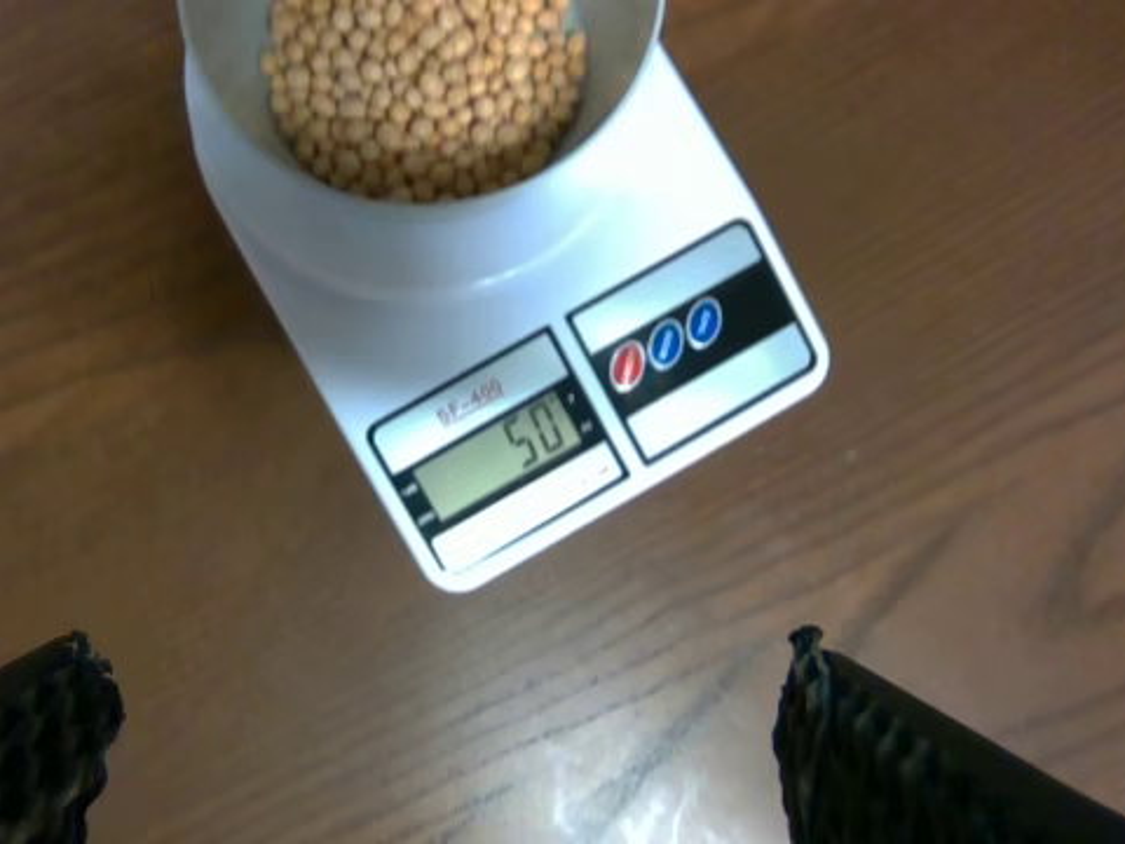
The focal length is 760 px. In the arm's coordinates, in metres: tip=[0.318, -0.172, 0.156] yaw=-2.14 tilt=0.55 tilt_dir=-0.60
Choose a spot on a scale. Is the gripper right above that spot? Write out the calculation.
Scale: pixel (533, 388)
Going straight down, the gripper lands at: (441, 573)
Offset right in the image ≈ 0.029 m
Offset up in the image ≈ 0.059 m
Image right, in the arm's axes = (cos(yaw), sin(yaw)) = (cos(-2.14), sin(-2.14)) = (-0.539, -0.842)
Image up, in the arm's axes = (-sin(yaw), cos(yaw)) = (0.842, -0.539)
Move = offset right × image right + offset up × image up = 0.029 × (-0.539, -0.842) + 0.059 × (0.842, -0.539) = (0.034, -0.056) m
Target = tip + move = (0.318, -0.172) + (0.034, -0.056) = (0.352, -0.228) m
Distance to move = √(0.034² + (-0.056)²) = 0.066 m
Lined up (within 0.02 m)? 0.066 ≥ 0.02, so no
